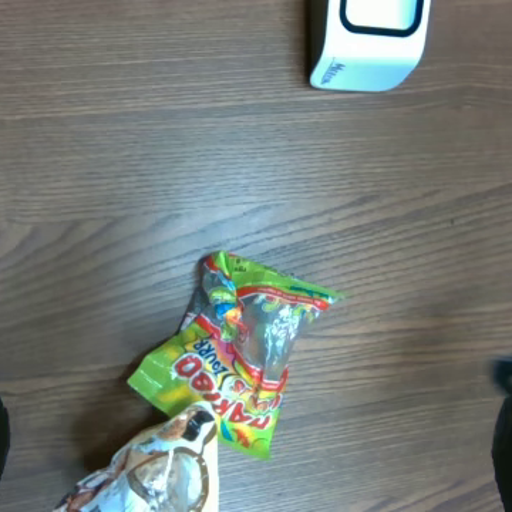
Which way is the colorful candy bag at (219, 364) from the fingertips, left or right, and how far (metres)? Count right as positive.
-0.021
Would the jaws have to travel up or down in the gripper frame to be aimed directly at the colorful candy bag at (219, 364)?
down
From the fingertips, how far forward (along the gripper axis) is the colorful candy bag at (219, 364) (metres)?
0.222
